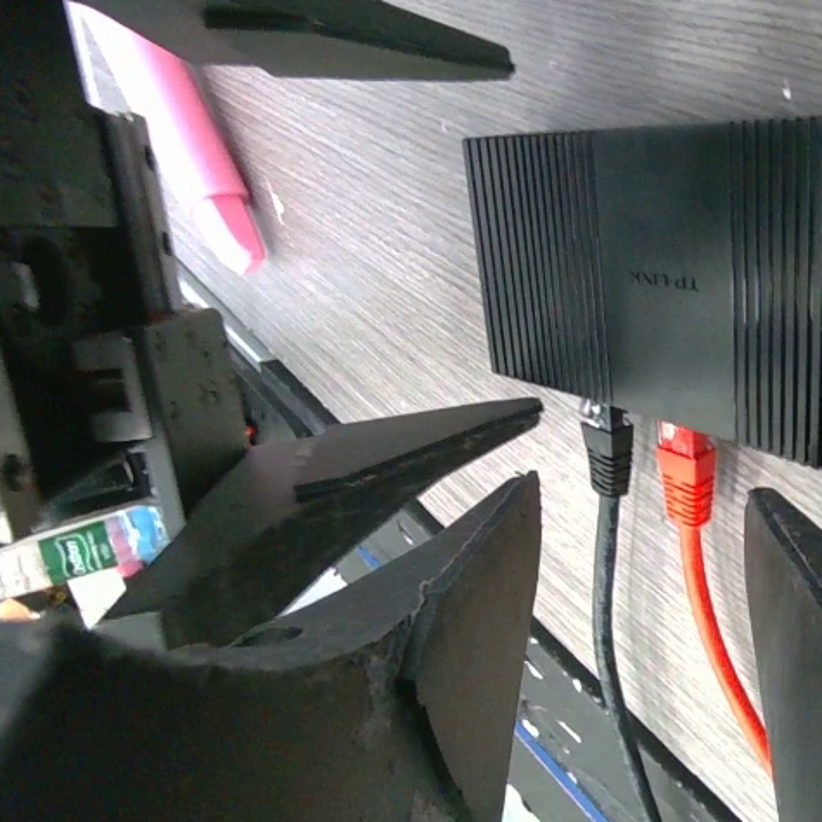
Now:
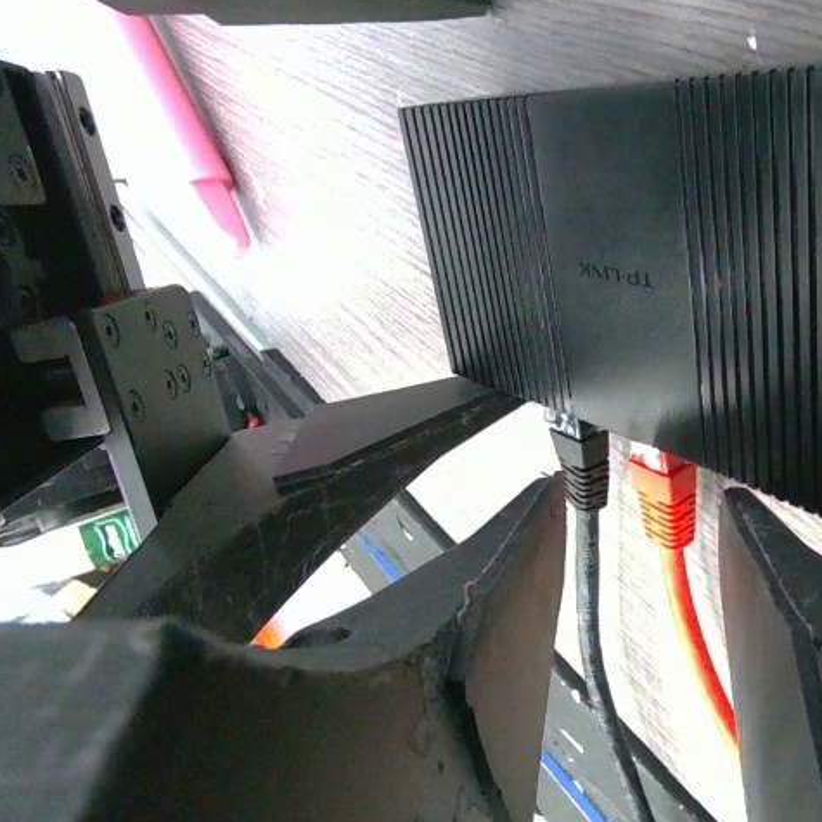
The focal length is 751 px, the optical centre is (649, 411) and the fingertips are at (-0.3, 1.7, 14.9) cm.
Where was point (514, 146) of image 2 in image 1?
[576, 173]
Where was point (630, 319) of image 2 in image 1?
[675, 317]
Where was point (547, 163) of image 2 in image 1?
[607, 188]
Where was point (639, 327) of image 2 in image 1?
[683, 324]
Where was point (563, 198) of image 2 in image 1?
[619, 216]
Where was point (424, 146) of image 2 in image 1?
[486, 171]
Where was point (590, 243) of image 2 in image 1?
[642, 254]
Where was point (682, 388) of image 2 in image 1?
[719, 372]
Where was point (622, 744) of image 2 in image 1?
[628, 732]
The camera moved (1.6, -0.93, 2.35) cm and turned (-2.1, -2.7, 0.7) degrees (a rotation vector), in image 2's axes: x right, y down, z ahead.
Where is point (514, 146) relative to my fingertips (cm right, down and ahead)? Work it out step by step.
In image 1: (576, 173)
Lens distortion: small
With the camera's turn undone = (576, 173) rotated by (2.1, 2.7, -0.7) degrees = (608, 144)
Disparity in x = 608 - 514 = 94 px
Pixels from centre = 608 - 649 = -41 px
Depth = (focal length · move right - pixels from centre · move ahead) / disparity = (751 · 1.6 - (-41) · 2.35) / 94 = (1201.6 - (-96.35)) / 94 = 1297.95 / 94 = 13.8 cm
Right of the camera = (x - centre x) · depth / focal length = (514 - 649) · 13.8 / 751 = -2.5 cm
Down from the camera = (y - centre y) · depth / focal length = (146 - 411) · 13.8 / 751 = -4.9 cm
From the fingertips = (right, down, depth) - fingertips = (-2.5, -4.9, 13.8) - (-0.3, 1.7, 14.9) = (-2.2, -6.6, -1.1) cm
Is that point where the fingertips would close? no
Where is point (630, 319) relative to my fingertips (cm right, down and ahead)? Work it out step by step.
In image 1: (675, 317)
Lens distortion: small
With the camera's turn undone = (675, 317) rotated by (2.1, 2.7, -0.7) degrees = (709, 288)
Disparity in x = 709 - 630 = 79 px
Pixels from centre = 709 - 649 = 60 px
Depth = (focal length · move right - pixels from centre · move ahead) / disparity = (751 · 1.6 - 60 · 2.35) / 79 = (1201.6 - 141) / 79 = 1060.6 / 79 = 13.4 cm
Right of the camera = (x - centre x) · depth / focal length = (630 - 649) · 13.4 / 751 = -0.3 cm
Down from the camera = (y - centre y) · depth / focal length = (319 - 411) · 13.4 / 751 = -1.6 cm
From the fingertips = (right, down, depth) - fingertips = (-0.3, -1.6, 13.4) - (-0.3, 1.7, 14.9) = (0.0, -3.3, -1.5) cm
Is that point where the fingertips would close? no
